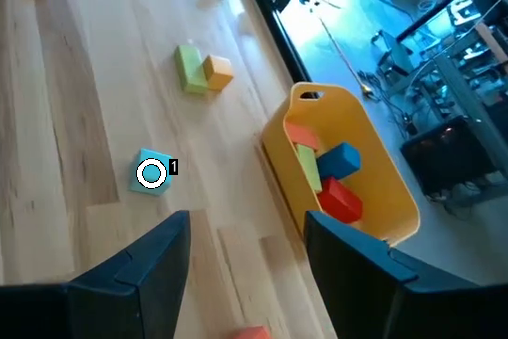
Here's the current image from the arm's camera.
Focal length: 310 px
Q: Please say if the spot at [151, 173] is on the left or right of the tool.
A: left
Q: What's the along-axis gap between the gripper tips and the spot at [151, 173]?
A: 14.7 cm
